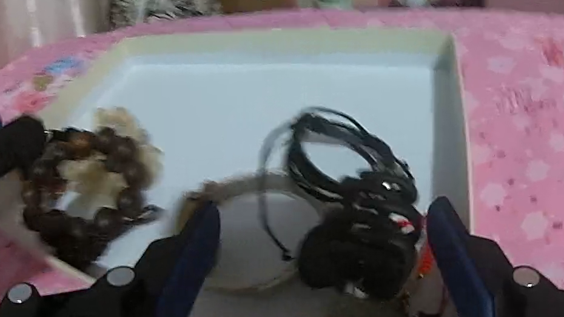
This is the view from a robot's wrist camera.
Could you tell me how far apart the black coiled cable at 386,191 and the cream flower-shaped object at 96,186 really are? 18.3 centimeters
